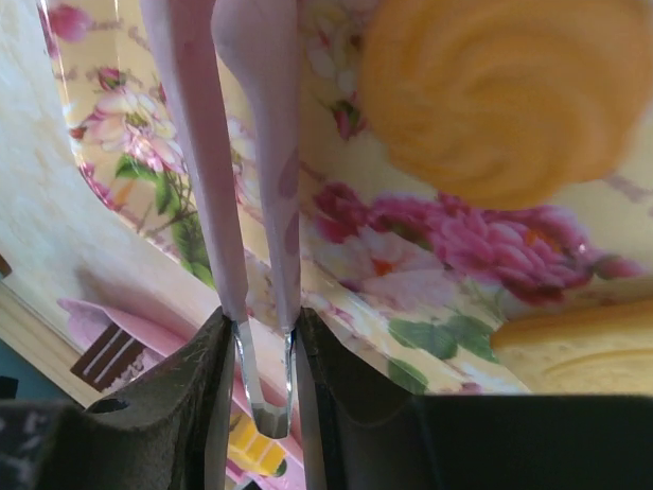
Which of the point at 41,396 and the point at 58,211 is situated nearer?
the point at 58,211

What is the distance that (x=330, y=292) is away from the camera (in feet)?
0.492

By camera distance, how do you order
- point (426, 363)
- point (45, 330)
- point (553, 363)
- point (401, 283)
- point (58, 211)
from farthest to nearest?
point (45, 330) > point (58, 211) > point (426, 363) > point (401, 283) > point (553, 363)

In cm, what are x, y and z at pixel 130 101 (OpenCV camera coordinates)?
(-5.9, -4.4, 13.4)

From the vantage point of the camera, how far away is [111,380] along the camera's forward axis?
1.089ft

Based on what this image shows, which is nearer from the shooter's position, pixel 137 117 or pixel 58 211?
pixel 137 117

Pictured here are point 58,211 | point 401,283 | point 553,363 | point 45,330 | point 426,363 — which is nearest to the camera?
point 553,363

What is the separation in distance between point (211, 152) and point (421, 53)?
0.042 m

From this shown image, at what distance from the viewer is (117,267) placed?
264mm

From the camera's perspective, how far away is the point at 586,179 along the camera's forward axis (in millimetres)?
80

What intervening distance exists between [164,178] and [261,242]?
1.64 inches

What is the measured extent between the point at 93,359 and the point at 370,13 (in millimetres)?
330

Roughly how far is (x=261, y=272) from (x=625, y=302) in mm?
102

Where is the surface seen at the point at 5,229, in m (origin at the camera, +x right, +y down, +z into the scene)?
(-0.268, -0.013, 0.356)

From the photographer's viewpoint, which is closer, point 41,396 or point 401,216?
point 401,216

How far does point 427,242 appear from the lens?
0.359ft

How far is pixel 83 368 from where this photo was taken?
0.328 metres

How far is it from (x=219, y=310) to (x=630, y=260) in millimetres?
100

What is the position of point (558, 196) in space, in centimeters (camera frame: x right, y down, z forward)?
(4.0, -0.8, 8.5)

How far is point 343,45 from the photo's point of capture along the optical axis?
0.085 metres

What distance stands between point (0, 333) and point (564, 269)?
27.31 inches

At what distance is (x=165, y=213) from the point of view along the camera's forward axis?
0.163m

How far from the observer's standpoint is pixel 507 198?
3.55 inches
